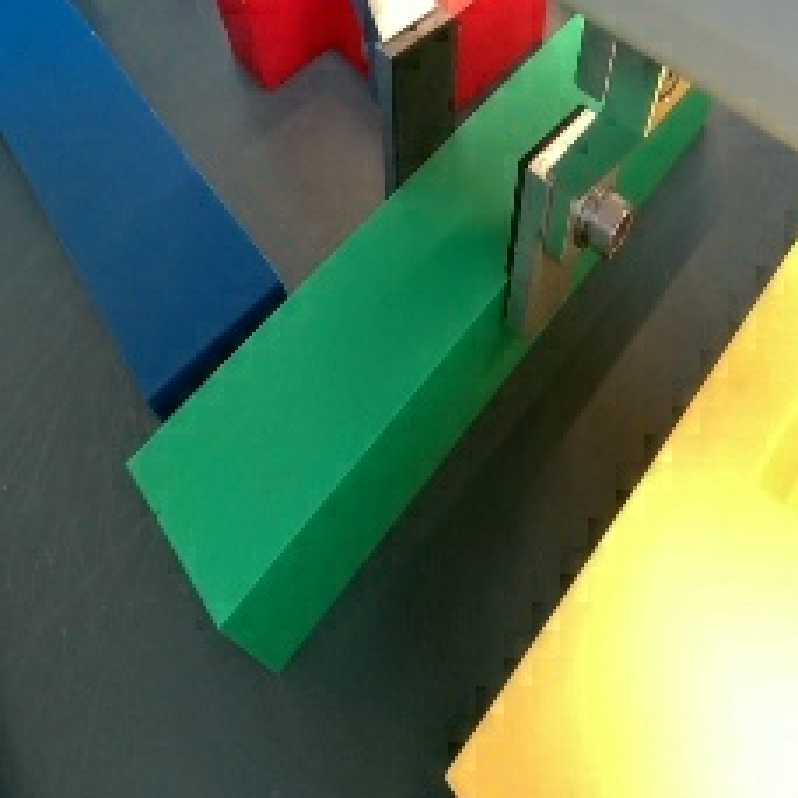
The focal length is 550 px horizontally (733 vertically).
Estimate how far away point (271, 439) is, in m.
0.11
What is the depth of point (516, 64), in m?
0.22
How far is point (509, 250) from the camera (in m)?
0.12
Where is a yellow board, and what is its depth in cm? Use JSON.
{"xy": [733, 635], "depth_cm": 7.9}
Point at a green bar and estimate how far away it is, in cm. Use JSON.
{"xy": [288, 470], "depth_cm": 11.0}
